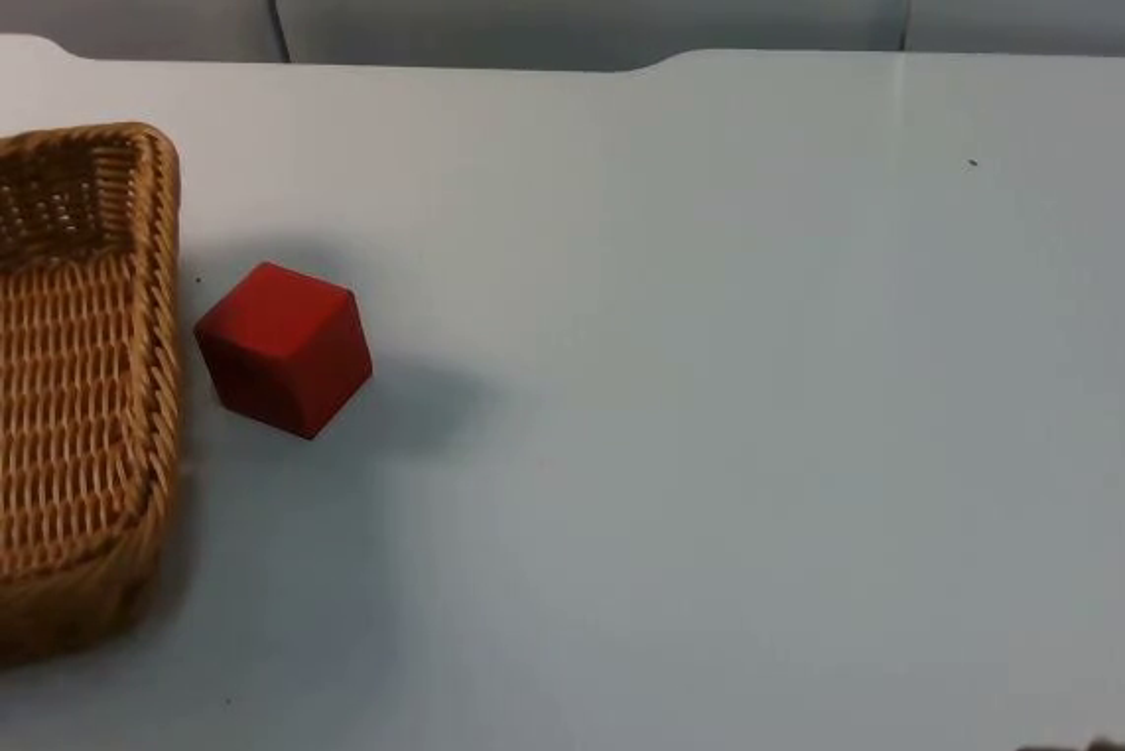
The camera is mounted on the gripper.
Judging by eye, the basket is 55 cm from the camera.
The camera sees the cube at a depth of 50 cm.
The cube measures 8 cm across.
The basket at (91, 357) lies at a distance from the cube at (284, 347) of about 11 cm.
